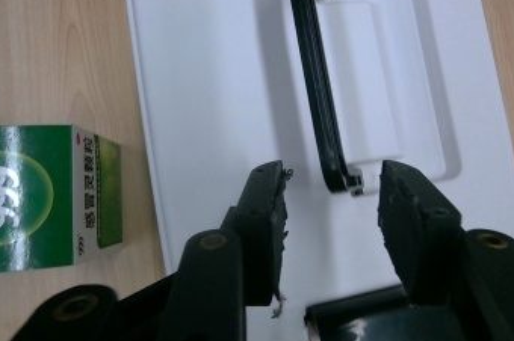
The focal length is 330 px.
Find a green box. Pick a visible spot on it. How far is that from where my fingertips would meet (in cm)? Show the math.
Where the fingertips would meet: at (331, 195), depth ≈ 11.2 cm
Green box: at (53, 196), depth ≈ 19.2 cm
Forward = object depth - fingertip depth = 19.2 - 11.2 = 8.0 cm
Right of the fingertips ≈ -15.8 cm
Down from the fingertips ≈ 0.7 cm
Total distance = √(forward² + right² + down²) = √(8.0² + (-15.8)² + 0.7²) = 17.7 cm
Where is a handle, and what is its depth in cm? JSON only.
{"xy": [331, 154], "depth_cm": 13.4}
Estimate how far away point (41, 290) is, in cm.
25.2
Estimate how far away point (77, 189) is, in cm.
20.0
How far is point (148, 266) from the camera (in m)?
0.266
